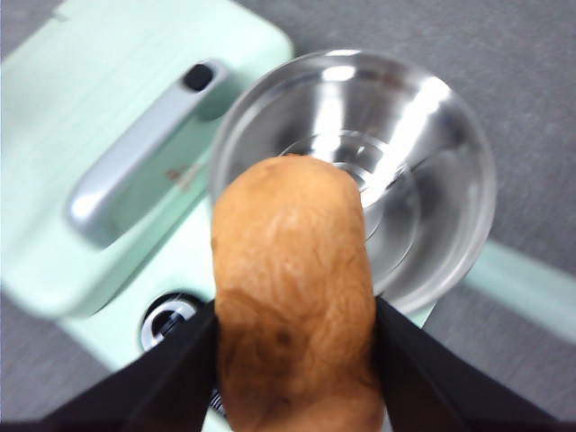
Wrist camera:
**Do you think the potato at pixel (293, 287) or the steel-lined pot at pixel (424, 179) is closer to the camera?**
potato

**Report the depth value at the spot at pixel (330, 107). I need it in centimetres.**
25.8

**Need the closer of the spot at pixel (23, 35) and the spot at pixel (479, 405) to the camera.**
spot at pixel (479, 405)

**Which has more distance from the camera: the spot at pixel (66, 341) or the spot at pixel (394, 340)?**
spot at pixel (66, 341)

